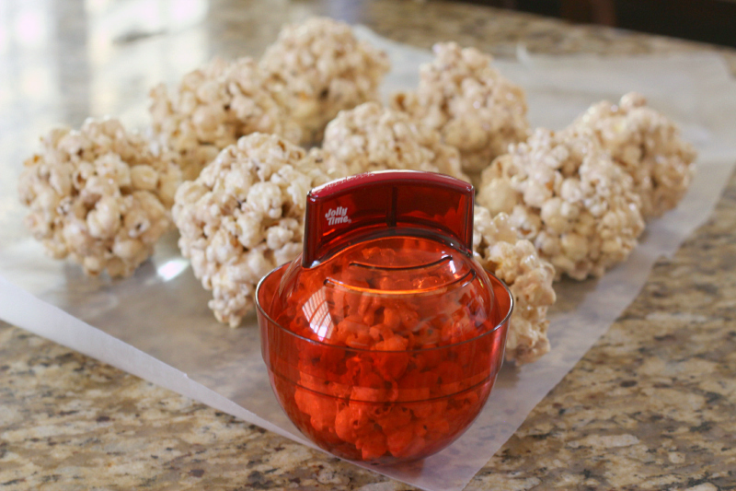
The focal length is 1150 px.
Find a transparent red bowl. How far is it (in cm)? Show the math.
Position in the image: (380, 383)
Endpoints: (270, 374), (490, 389)
Size in the image = sqrt((490 - 270)**2 + (389 - 374)**2) = 221 px
Physical size ~ 7.7 cm
Depth = focal length * physical size / size in the image = 1150 * 7.7 / 221 = 40.1 cm
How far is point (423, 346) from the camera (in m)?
0.396
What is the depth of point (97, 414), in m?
0.462
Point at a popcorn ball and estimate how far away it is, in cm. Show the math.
Position in the image: (245, 217)
Endpoints: (210, 308), (281, 138)
Size in the image = sqrt((281 - 210)**2 + (308 - 138)**2) = 184 px
Physical size ~ 8.3 cm
Depth = focal length * physical size / size in the image = 1150 * 8.3 / 184 = 51.9 cm
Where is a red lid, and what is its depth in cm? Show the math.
Position in the image: (386, 211)
Endpoints: (307, 218), (471, 202)
Size in the image = sqrt((471 - 307)**2 + (218 - 202)**2) = 165 px
Physical size ~ 6.0 cm
Depth = focal length * physical size / size in the image = 1150 * 6.0 / 165 = 41.8 cm
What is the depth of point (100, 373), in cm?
49.4
